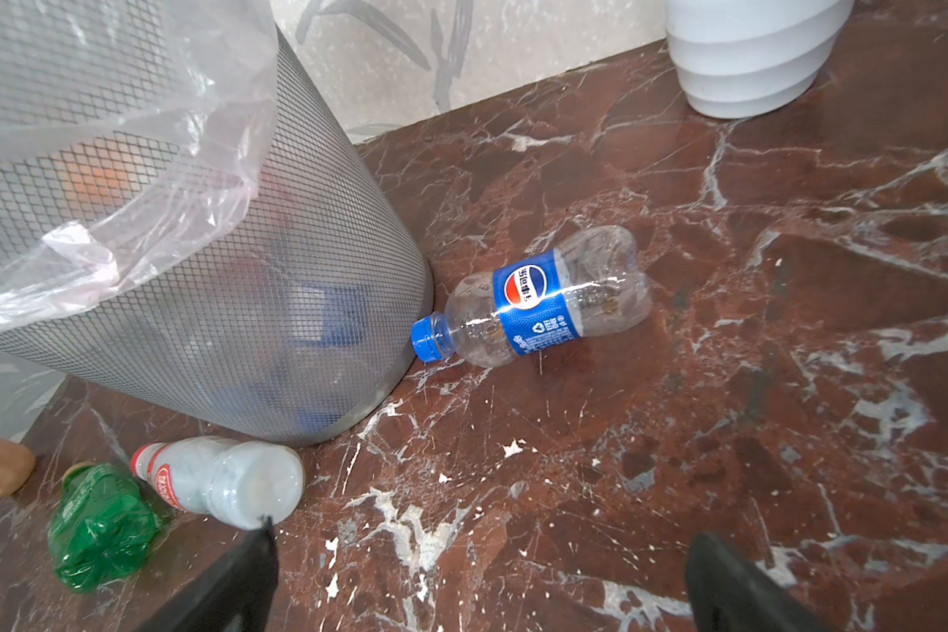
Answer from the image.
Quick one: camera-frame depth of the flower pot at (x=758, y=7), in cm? Estimated at 24.7 cm.
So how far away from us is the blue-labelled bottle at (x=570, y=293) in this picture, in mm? About 241 mm from the camera.
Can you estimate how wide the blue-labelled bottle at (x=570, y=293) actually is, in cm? About 5.2 cm across.
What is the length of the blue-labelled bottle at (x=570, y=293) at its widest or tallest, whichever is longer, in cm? Approximately 15.4 cm.
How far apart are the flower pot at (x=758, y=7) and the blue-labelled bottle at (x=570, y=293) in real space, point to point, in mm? ~197 mm
